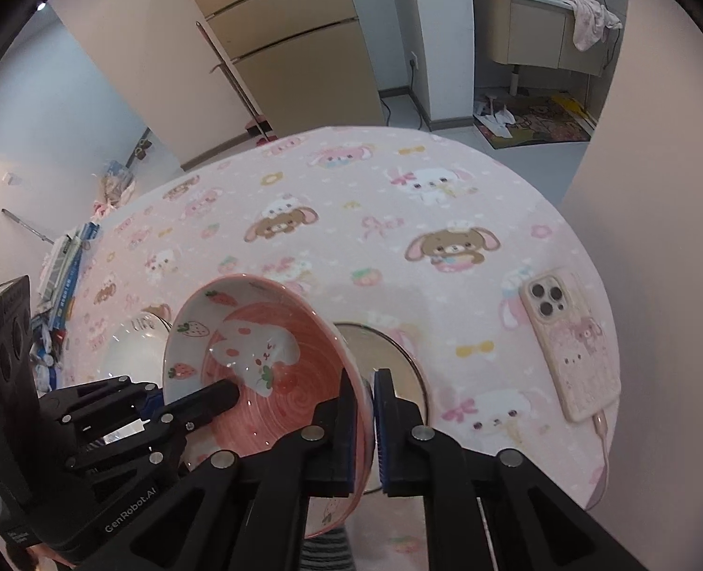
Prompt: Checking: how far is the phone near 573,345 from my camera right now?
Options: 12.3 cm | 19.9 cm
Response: 19.9 cm

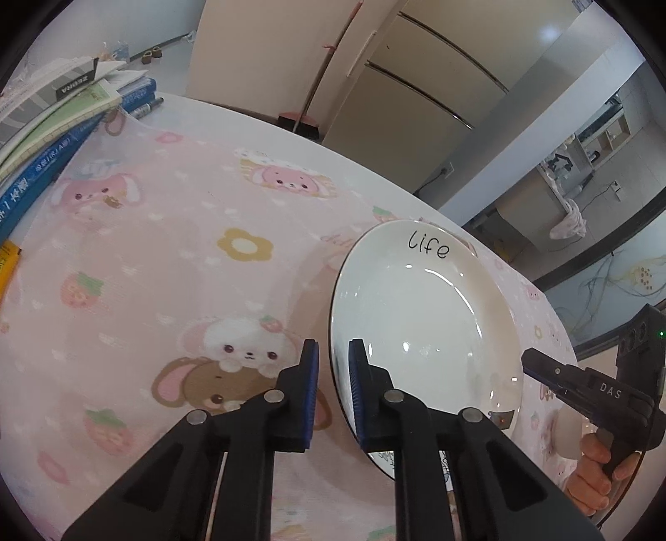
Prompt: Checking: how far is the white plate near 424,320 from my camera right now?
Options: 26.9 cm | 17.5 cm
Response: 17.5 cm

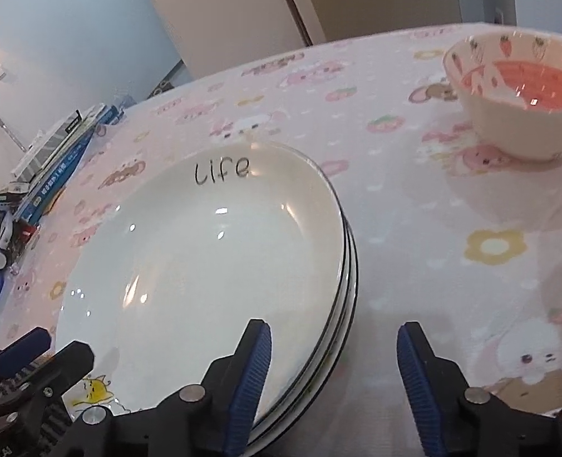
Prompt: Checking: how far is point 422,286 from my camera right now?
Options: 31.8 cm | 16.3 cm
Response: 16.3 cm

